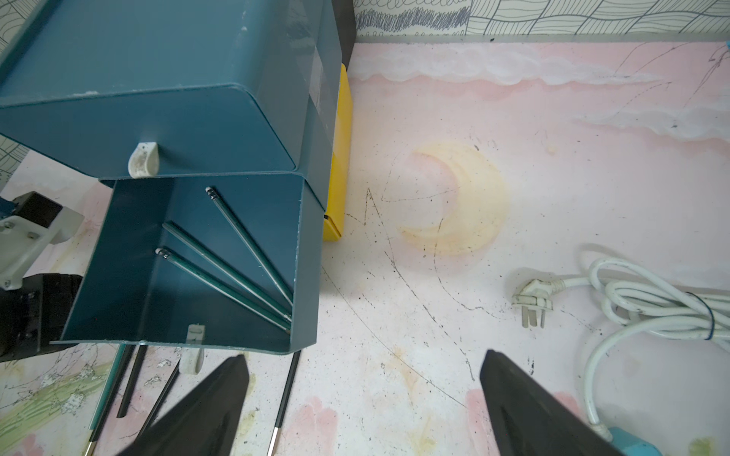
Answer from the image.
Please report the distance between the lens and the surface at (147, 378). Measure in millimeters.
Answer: 306
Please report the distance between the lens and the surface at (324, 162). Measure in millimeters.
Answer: 242
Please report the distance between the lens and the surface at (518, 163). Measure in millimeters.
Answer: 332
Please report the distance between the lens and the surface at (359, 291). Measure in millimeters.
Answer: 305
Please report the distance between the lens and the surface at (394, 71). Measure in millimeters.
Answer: 420
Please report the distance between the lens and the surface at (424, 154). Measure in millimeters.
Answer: 357
